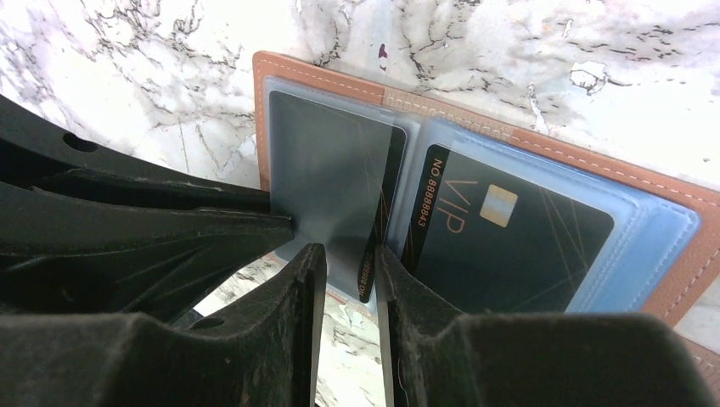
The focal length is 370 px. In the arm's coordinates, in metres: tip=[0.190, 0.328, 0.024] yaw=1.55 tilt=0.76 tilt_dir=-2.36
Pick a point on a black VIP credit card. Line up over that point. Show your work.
Black VIP credit card: pixel (506, 239)
Going straight down, the gripper lands at: (356, 247)
Error right in the picture ~ 0.059 m
Error up in the picture ~ 0.019 m
Picture right, in the arm's axes = (cos(yaw), sin(yaw)) = (cos(1.55), sin(1.55)) = (0.021, 1.000)
Picture up, in the arm's axes = (-sin(yaw), cos(yaw)) = (-1.000, 0.021)
Move = error right * picture right + error up * picture up = 0.059 * (0.021, 1.000) + 0.019 * (-1.000, 0.021) = (-0.018, 0.059) m
Target = tip + move = (0.190, 0.328) + (-0.018, 0.059) = (0.172, 0.387) m
Length of the move = sqrt((-0.018)**2 + 0.059**2) = 0.062 m
Lined up before the move (within 0.02 m)? 0.062 >= 0.02, so no
